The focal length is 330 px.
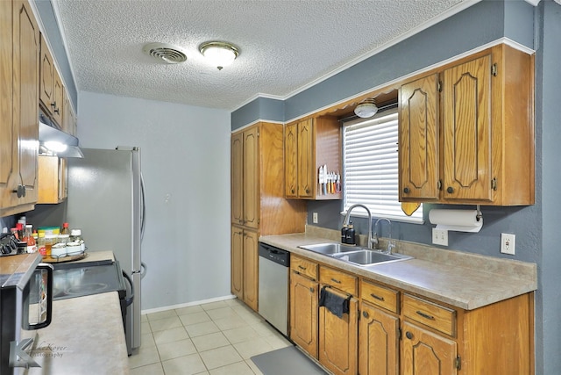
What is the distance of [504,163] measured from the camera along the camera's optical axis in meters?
1.73

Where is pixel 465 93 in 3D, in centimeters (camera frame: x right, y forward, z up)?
(107, 188, 54)

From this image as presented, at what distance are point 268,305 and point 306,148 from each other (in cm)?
165

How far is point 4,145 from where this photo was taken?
939 mm

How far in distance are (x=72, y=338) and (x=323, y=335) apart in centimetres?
182

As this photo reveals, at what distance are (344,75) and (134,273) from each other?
8.41 feet

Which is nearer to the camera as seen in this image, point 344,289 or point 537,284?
point 537,284

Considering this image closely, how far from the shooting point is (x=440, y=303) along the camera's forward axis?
1645 millimetres

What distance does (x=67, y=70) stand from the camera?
2.59 m

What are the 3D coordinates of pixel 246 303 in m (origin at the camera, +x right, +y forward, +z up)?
(-0.40, 3.89, -1.38)

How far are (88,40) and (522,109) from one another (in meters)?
2.88

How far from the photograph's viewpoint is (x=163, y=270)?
3916 millimetres

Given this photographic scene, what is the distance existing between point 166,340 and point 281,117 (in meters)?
2.62

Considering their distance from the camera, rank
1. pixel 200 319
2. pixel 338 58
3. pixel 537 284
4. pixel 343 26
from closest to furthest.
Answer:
pixel 537 284
pixel 343 26
pixel 338 58
pixel 200 319

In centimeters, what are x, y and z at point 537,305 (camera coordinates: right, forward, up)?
(141, 178, -64)

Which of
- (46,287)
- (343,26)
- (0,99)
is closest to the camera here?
(0,99)

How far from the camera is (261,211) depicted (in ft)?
11.8

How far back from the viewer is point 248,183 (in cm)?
387

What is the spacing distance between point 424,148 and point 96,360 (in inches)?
79.6

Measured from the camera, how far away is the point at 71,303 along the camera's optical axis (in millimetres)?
1640

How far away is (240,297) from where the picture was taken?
4.05 metres

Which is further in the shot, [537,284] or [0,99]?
[537,284]
